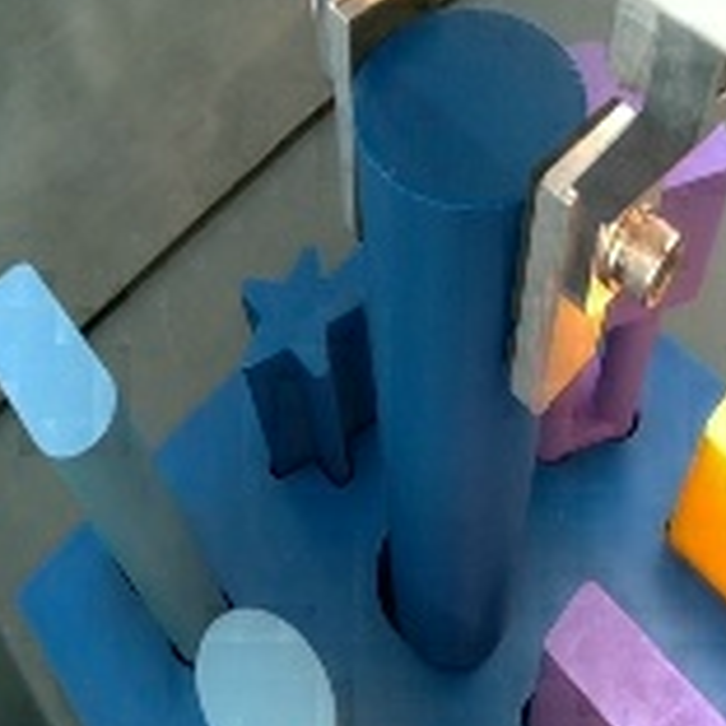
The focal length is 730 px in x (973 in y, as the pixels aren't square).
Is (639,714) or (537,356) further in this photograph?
(639,714)

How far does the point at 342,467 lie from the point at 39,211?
20.6 cm

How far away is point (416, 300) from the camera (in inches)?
5.22

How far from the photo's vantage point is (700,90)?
0.094 m

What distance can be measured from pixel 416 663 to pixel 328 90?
11.26 inches

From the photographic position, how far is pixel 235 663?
0.630ft

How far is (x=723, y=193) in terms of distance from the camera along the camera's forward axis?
0.621 feet

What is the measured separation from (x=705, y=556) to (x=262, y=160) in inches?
11.63

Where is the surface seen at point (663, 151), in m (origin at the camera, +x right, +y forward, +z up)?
(0.044, 0.105, 0.023)

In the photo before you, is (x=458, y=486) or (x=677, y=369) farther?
(x=677, y=369)

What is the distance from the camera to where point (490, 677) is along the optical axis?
0.232 meters

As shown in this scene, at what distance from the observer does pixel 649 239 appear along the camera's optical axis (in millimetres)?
108

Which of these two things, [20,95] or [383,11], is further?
[20,95]

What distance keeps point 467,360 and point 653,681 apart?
3.48 inches

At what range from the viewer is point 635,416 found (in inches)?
10.61

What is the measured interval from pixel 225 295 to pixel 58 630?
6.59 inches

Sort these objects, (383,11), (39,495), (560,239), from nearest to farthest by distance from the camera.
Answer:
1. (560,239)
2. (383,11)
3. (39,495)

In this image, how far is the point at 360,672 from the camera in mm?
238

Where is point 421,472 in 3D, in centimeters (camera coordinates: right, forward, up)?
(1.4, 16.8, -1.9)

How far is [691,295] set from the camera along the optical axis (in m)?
0.212

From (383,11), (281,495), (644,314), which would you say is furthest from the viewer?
(281,495)

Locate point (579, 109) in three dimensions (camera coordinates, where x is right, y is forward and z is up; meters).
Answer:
(0.038, 0.126, 0.033)

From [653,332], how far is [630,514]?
54mm
